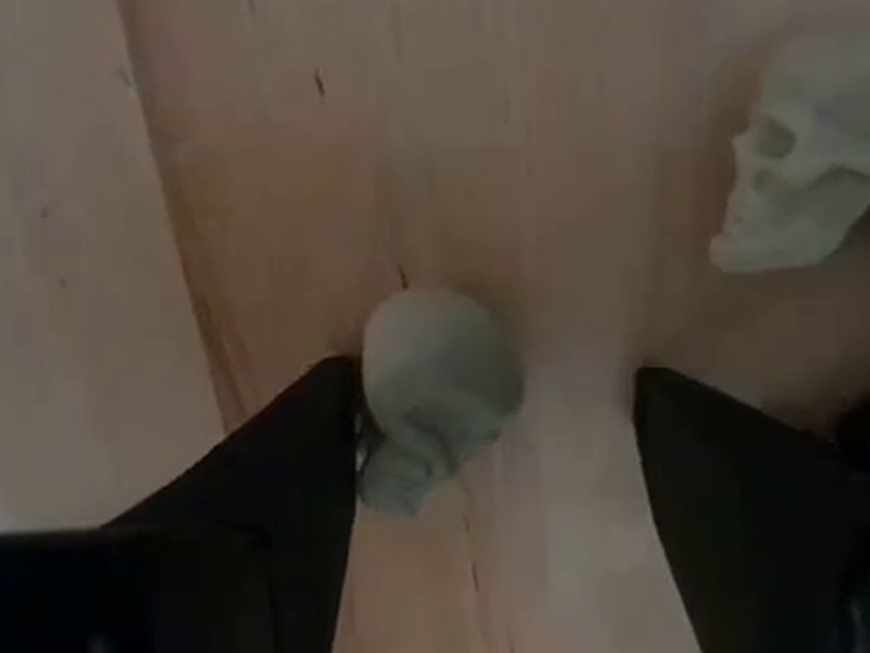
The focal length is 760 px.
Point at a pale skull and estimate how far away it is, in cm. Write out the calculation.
Location: (431, 387)
Endpoints: (440, 289), (440, 483)
Size in the image = 483 − 289 = 194 px
Physical size ≈ 2.6 cm
Distance = focal length × physical size / size in the image = 760 × 2.6 / 194 = 10.2 cm
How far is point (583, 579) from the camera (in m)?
0.12
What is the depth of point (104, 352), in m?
0.11
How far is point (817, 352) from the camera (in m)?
0.10
